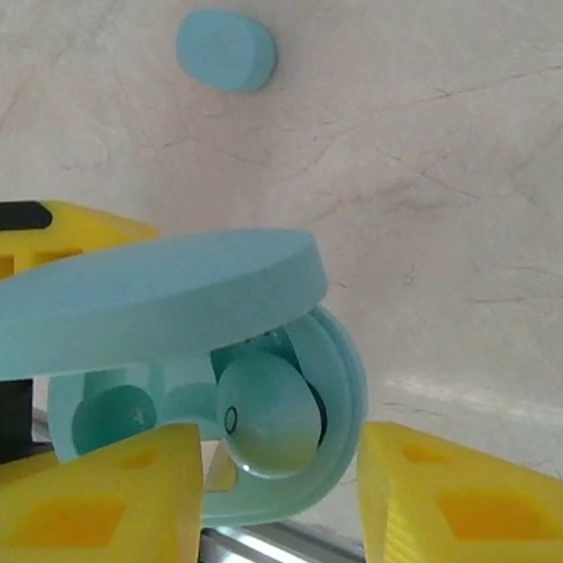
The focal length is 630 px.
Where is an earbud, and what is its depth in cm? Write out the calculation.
Position in the image: (269, 411)
Opposite edges: (270, 354), (270, 477)
Size in pixels = 477 − 354 = 123 px
Physical size ≈ 1.8 cm
Distance from the camera = focal length × physical size ÷ size in pixels = 630 × 1.8 ÷ 123 = 9.2 cm
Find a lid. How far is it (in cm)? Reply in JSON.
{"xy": [159, 299], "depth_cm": 8.0}
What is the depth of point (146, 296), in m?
0.08
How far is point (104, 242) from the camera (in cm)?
12.3
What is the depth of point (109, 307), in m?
0.08
